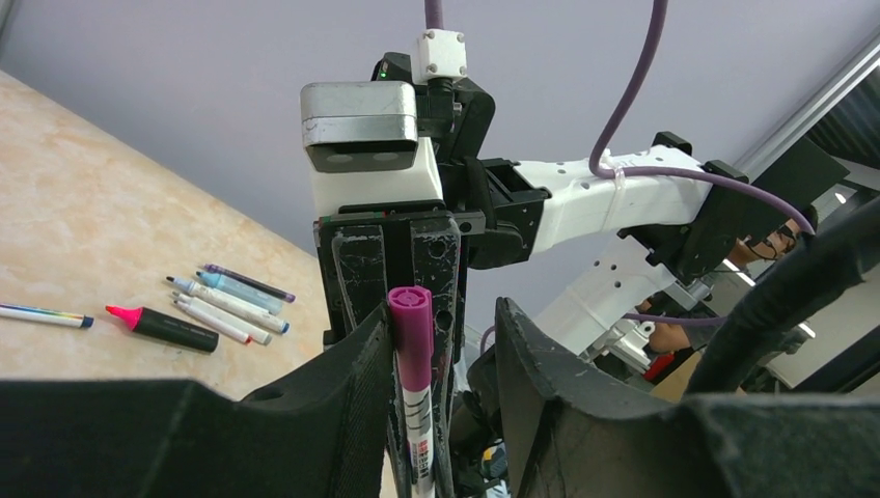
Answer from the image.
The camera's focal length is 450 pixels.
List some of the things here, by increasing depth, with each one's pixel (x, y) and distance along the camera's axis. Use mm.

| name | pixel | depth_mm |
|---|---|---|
| white marker | [24, 312] | 351 |
| white marker | [194, 308] | 465 |
| white marker | [258, 335] | 495 |
| white marker | [248, 311] | 508 |
| light blue marker | [222, 282] | 515 |

